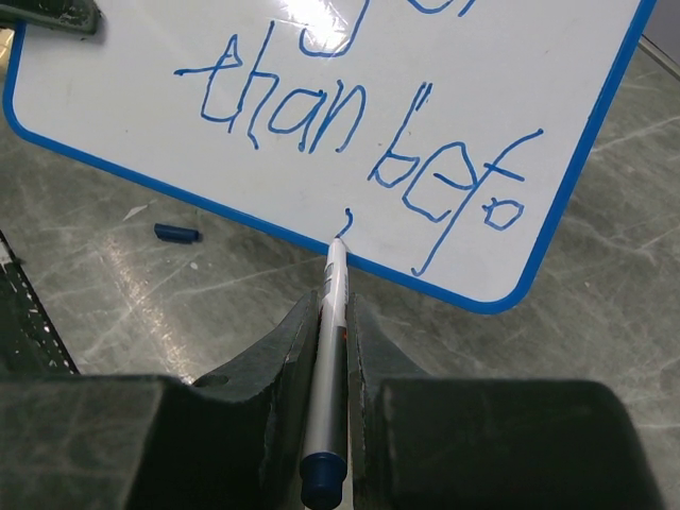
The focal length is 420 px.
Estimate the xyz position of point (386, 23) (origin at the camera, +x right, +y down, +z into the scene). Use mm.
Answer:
(18, -106, 193)

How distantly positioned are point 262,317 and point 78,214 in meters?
0.218

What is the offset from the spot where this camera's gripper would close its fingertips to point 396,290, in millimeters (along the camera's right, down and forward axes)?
(52, 18, 255)

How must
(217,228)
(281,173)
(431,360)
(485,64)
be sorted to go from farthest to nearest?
(217,228), (431,360), (281,173), (485,64)

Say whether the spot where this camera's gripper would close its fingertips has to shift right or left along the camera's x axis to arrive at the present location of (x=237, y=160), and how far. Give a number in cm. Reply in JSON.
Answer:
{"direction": "left", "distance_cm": 5.1}

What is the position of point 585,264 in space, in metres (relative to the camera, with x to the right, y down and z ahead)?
(0.241, 0.011, 0.420)

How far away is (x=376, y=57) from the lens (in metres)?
0.195

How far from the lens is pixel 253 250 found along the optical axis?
41.2 cm

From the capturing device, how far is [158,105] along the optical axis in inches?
8.50

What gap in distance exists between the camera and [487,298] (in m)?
0.195

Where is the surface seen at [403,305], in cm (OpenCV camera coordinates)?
(5.2, 5.0, 40.0)

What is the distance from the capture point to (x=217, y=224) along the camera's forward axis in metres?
0.419

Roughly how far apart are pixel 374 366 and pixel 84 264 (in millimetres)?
409

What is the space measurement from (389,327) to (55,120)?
11.65 inches

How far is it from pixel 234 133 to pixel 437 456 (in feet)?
0.674

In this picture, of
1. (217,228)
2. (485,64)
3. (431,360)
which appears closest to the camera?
(485,64)

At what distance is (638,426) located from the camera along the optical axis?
37.3cm

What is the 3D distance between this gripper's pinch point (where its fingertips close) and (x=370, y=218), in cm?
6.6

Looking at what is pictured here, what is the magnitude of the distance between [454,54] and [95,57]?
7.29 inches

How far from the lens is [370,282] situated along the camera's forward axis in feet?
1.332

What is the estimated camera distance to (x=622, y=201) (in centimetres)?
44.5

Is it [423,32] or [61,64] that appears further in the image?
[61,64]

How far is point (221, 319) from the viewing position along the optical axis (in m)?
0.390

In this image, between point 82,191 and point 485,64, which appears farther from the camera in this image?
point 82,191

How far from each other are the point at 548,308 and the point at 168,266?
14.63 inches

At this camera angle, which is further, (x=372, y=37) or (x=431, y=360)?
(x=431, y=360)

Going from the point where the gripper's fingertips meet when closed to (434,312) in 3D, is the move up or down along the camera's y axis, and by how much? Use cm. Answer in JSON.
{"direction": "down", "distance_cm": 3.9}
